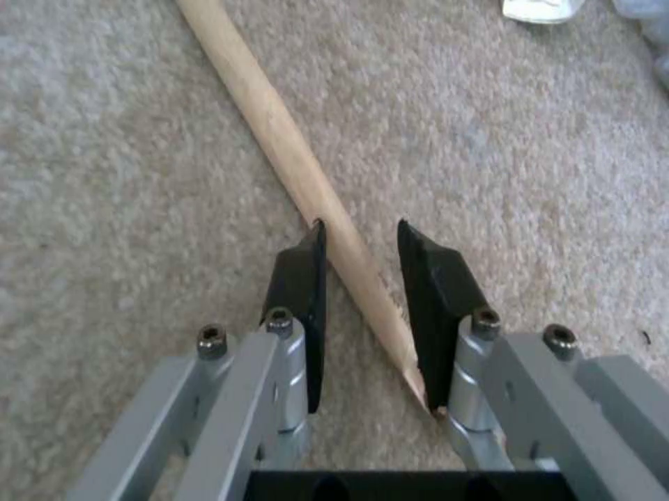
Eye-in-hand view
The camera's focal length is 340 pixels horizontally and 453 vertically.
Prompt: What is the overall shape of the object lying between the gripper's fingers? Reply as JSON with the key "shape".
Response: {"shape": "long and thin"}

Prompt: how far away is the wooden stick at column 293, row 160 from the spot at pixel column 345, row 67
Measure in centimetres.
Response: 6.6 cm

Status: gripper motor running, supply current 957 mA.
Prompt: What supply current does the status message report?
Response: The reported supply current is 957 mA.

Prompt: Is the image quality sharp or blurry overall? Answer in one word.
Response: Blurry

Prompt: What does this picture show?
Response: A two-fingered robot gripper with black fingertips is positioned over a wooden stick lying on a beige carpet.

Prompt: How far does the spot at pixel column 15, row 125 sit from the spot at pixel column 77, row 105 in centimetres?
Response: 2.0 cm

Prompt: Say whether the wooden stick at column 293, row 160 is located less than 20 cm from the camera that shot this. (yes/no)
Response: yes

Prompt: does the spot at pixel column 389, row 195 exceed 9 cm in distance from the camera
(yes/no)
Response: yes

